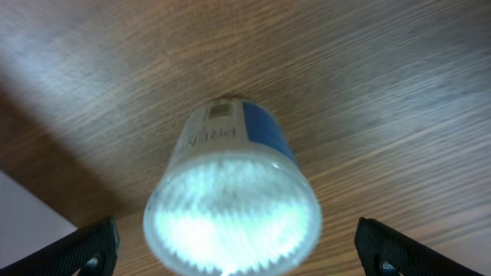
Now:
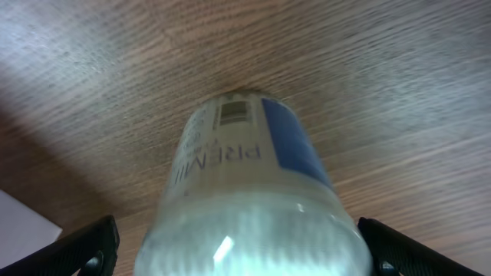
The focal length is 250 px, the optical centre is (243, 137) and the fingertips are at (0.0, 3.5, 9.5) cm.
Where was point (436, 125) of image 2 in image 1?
[391, 120]
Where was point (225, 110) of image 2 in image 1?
[213, 110]
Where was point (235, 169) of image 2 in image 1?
[216, 143]
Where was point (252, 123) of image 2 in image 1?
[232, 116]
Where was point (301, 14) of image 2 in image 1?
[268, 36]
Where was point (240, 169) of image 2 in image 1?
[220, 142]
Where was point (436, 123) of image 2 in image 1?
[392, 118]
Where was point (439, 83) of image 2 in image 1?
[386, 85]
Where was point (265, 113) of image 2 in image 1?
[243, 110]
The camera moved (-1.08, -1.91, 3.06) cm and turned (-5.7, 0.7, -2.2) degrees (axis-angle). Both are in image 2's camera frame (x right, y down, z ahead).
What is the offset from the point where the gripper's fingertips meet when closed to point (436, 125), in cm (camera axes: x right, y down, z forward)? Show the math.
Same point in image 1: (391, 120)
Lens distortion: small
Corrected for the turn = (391, 120) rotated by (5.7, -0.7, 2.2) degrees = (389, 101)
Shift in x = 389 - 436 = -47 px
Pixels from centre = 389 - 243 = 146 px
Depth = (focal length · move right - pixels from centre · move ahead) / shift = (250 · (-1.08) - 146 · 3.06) / (-47) = (-270 - 446.76) / (-47) = -716.76 / (-47) = 15.3 cm
Right of the camera ≈ 12.0 cm
Down from the camera ≈ -0.7 cm
Offset = (right, down, depth) - fingertips = (12.0, -0.7, 15.3) - (0.0, 3.5, 9.5) = (12.0, -4.2, 5.8) cm
Between the fingers? no
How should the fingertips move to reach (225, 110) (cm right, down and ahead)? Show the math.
Same point in image 1: (213, 110)
Lens distortion: small
Corrected for the turn = (213, 110) rotated by (5.7, -0.7, 2.2) degrees = (211, 83)
Shift in y = 83 - 110 = -27 px
Pixels from centre = 83 - 137 = -54 px
Depth = (focal length · move down - pixels from centre · move ahead) / shift = (250 · (-1.91) - (-54) · 3.06) / (-27) = (-477.5 - (-165.24)) / (-27) = -312.26 / (-27) = 11.6 cm
Right of the camera = (x - centre x) · depth / focal length = (225 - 243) · 11.6 / 250 = -0.8 cm
Down from the camera = (y - centre y) · depth / focal length = (110 - 137) · 11.6 / 250 = -1.3 cm
Offset = (right, down, depth) - fingertips = (-0.8, -1.3, 11.6) - (0.0, 3.5, 9.5) = (-0.8, -4.8, 2.1) cm
Between the fingers? no
